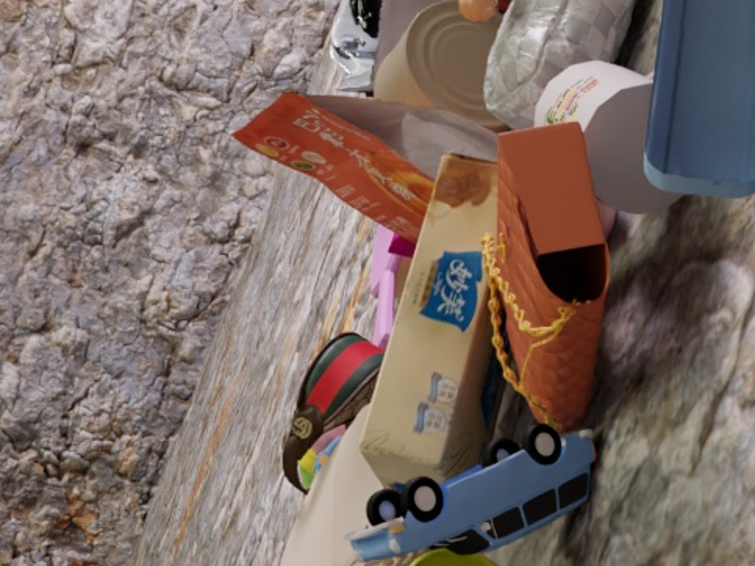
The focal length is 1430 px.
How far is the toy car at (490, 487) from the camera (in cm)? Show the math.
Endpoints: (354, 554), (596, 454)
Physical size ≈ 14.5 cm
Apparent size = √((596 − 354)² + (554 − 454)²) = 262 px
Depth = focal length × physical size / apparent size = 1430 × 14.5 / 262 = 79.1 cm
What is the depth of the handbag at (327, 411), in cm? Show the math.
Endpoints: (368, 339), (285, 477)
Physical size ≈ 13.7 cm
Apparent size = √((368 − 285)² + (477 − 339)²) = 161 px
Depth = focal length × physical size / apparent size = 1430 × 13.7 / 161 = 121.7 cm
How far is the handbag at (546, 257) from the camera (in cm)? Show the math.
Endpoints: (542, 125), (564, 432)
Physical size ≈ 17.2 cm
Apparent size = √((564 − 542)² + (432 − 125)²) = 308 px
Depth = focal length × physical size / apparent size = 1430 × 17.2 / 308 = 79.9 cm
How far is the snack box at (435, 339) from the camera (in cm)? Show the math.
Endpoints: (495, 162), (403, 483)
Physical size ≈ 22.2 cm
Apparent size = √((495 − 403)² + (483 − 162)²) = 334 px
Depth = focal length × physical size / apparent size = 1430 × 22.2 / 334 = 95.0 cm
